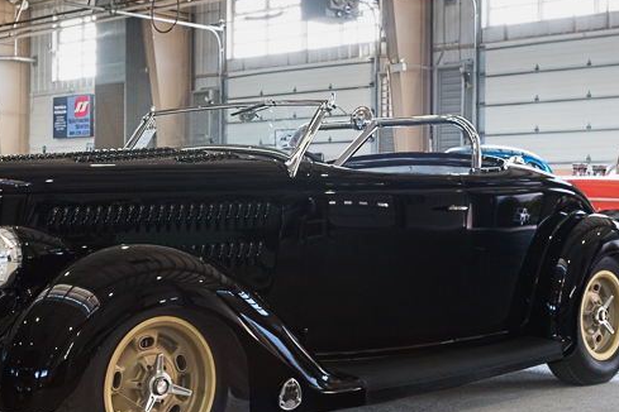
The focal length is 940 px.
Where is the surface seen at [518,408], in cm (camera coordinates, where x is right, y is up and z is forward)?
(93, -90, 420)

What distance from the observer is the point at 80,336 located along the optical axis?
2861mm

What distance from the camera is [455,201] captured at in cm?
433

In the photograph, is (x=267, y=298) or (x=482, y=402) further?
(x=482, y=402)

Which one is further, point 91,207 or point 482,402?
point 482,402

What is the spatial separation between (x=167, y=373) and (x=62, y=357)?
0.42 meters

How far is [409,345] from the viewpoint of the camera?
13.7 ft

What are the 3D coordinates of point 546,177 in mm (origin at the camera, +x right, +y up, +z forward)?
(1210, 145, 4855)

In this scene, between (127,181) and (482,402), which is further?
(482,402)

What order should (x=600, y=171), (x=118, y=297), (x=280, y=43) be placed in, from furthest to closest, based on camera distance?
1. (x=280, y=43)
2. (x=600, y=171)
3. (x=118, y=297)

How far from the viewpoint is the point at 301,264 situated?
12.3ft

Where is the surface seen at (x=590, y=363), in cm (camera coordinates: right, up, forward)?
(139, -78, 468)

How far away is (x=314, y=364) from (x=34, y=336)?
3.44 feet

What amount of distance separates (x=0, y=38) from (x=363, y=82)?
32.8 ft

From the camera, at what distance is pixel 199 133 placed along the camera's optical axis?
490 centimetres

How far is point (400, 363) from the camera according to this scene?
3918 mm

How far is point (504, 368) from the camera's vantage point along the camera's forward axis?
4152mm

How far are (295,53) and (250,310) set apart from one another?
2009 cm

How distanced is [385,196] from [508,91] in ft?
53.8

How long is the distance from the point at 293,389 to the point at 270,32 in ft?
68.5

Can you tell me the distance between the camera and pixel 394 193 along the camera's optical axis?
4.06 m

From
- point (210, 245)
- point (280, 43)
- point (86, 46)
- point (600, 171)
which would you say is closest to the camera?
point (210, 245)

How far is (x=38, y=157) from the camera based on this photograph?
3.78 meters
